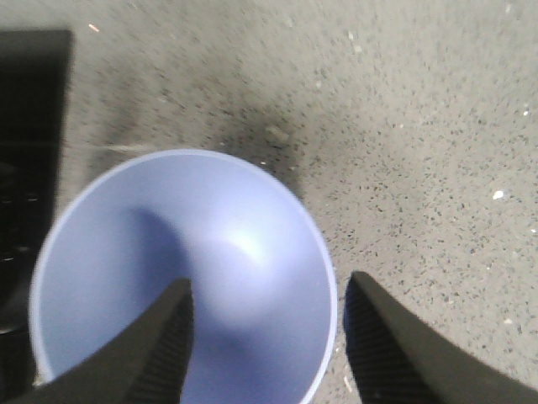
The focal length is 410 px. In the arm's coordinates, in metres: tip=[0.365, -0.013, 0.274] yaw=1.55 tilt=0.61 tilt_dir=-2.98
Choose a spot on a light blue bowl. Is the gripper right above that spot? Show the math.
Light blue bowl: pixel (198, 215)
Where the gripper would land: (298, 299)
Error right in the picture ~ -0.060 m
Error up in the picture ~ 0.051 m
Picture right, in the arm's axes = (cos(yaw), sin(yaw)) = (cos(1.55), sin(1.55)) = (0.021, 1.000)
Picture up, in the arm's axes = (-sin(yaw), cos(yaw)) = (-1.000, 0.021)
Move = error right * picture right + error up * picture up = -0.060 * (0.021, 1.000) + 0.051 * (-1.000, 0.021) = (-0.052, -0.059) m
Goal = tip + move = (0.365, -0.013) + (-0.052, -0.059) = (0.313, -0.072) m
Length of the move = sqrt((-0.052)**2 + (-0.059)**2) = 0.079 m
Lined up (within 0.02 m)? 0.079 >= 0.02, so no
